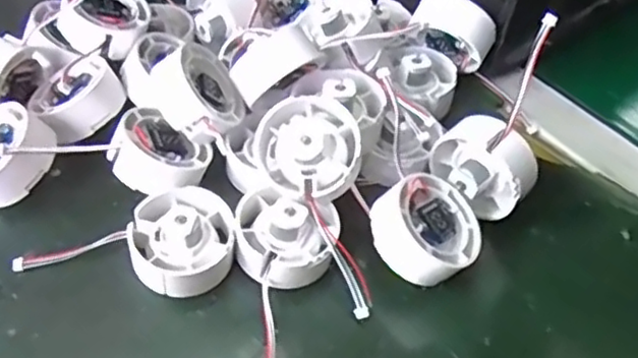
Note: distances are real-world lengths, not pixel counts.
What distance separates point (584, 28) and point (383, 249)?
29.9 centimetres

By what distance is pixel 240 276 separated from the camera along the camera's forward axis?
0.350 metres

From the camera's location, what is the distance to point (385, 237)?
0.343 meters

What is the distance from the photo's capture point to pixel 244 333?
32.8 cm

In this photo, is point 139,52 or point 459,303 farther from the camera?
point 139,52

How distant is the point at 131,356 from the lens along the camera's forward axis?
31.7cm

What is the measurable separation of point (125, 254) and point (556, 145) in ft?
0.900

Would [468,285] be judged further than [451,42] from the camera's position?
No

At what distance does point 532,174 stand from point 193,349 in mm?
199

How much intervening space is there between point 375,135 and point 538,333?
138mm

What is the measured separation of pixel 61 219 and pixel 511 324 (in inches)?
9.75

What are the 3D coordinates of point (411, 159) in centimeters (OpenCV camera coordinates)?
(5.4, -1.2, 39.3)

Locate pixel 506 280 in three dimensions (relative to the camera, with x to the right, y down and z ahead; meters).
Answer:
(0.099, 0.053, 0.362)

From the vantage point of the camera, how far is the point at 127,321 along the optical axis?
33.0cm

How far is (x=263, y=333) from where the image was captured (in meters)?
0.328

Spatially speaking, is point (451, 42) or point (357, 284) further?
point (451, 42)

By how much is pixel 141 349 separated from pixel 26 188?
0.109 meters

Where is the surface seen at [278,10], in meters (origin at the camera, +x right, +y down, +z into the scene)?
(-0.029, -0.120, 0.472)

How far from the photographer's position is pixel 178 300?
1.119ft

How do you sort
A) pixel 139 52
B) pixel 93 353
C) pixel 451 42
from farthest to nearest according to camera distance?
1. pixel 451 42
2. pixel 139 52
3. pixel 93 353

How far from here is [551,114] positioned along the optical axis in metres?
0.452

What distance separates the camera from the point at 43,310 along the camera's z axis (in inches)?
13.01

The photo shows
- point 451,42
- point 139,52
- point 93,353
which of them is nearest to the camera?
point 93,353
